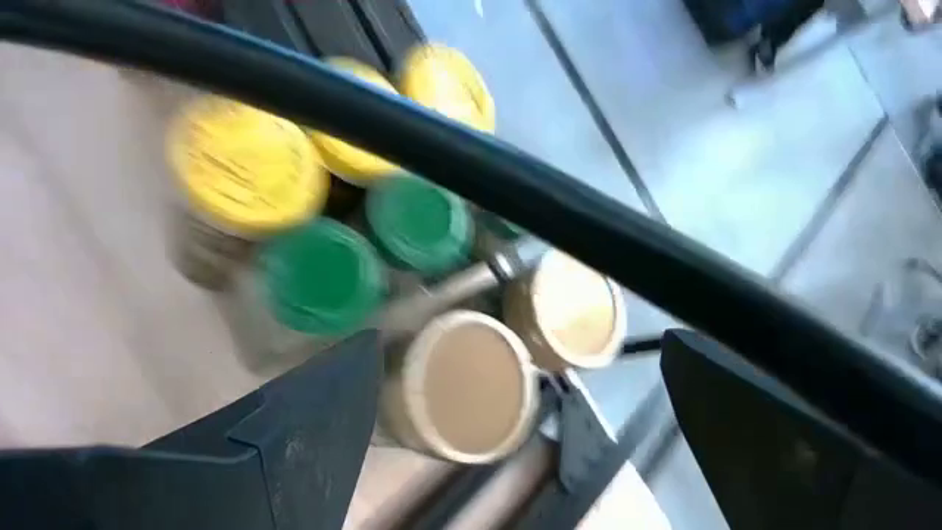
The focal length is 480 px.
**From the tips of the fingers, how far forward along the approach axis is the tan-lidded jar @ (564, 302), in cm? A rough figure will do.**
11 centimetres forward.

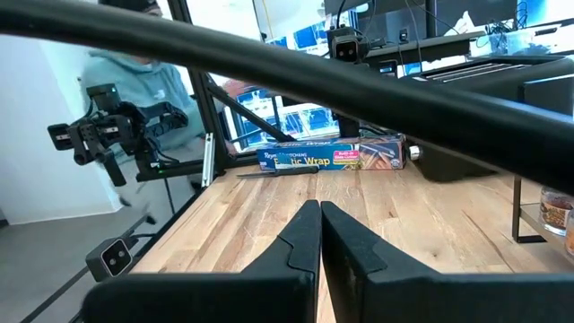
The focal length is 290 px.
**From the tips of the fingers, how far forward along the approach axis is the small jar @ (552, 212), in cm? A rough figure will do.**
15 centimetres forward.

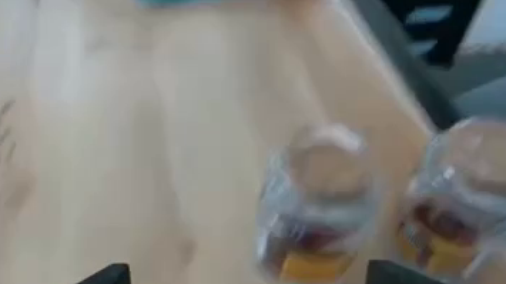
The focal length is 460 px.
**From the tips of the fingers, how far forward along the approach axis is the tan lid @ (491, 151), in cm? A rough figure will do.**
5 centimetres forward.

